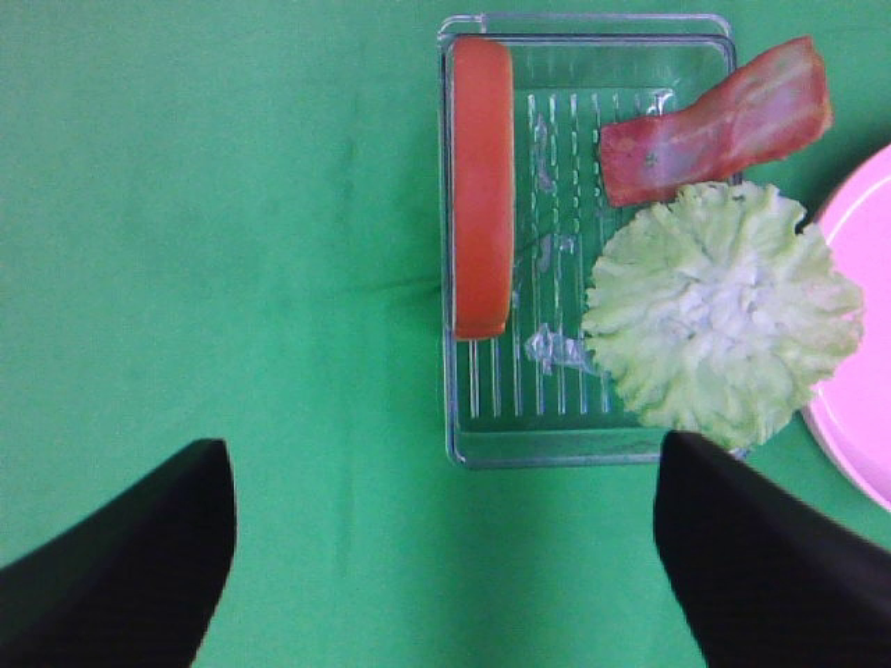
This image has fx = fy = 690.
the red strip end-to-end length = 10.1 cm.
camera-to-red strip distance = 22.6 cm.
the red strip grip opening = 2.0 cm.
